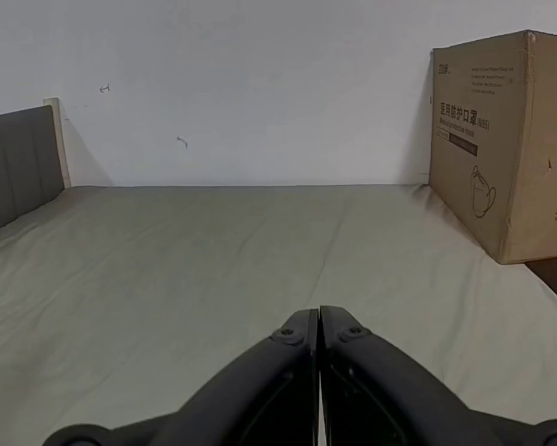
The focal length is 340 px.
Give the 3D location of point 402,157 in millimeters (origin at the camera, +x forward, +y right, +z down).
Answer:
(1155, 447, -230)

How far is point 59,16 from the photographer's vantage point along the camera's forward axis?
1066mm

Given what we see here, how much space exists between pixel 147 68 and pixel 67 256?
0.745 meters

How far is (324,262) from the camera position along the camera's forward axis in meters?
0.718

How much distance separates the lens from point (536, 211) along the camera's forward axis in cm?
57.4

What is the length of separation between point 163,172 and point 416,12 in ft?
3.625

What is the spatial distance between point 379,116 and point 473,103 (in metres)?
0.410

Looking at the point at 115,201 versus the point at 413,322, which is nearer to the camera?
the point at 413,322

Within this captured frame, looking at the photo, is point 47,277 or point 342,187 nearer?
point 47,277

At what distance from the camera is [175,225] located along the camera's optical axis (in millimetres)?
929

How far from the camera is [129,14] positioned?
3.433 ft

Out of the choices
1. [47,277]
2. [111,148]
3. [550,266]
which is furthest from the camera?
[111,148]

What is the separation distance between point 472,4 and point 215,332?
1.255 metres

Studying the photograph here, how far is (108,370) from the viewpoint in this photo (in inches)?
17.73

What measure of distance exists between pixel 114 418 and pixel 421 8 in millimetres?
1318

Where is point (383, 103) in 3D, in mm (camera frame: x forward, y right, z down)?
(1085, 361, -409)

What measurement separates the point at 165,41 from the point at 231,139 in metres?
0.443

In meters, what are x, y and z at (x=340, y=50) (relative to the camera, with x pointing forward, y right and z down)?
(1.028, 0.200, -0.575)

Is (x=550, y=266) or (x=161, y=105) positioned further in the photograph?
(x=161, y=105)

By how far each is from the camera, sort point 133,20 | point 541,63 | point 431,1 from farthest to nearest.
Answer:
point 133,20 > point 431,1 > point 541,63

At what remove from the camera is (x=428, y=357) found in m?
0.443

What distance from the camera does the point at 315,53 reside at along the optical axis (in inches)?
41.03

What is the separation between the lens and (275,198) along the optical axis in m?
1.099
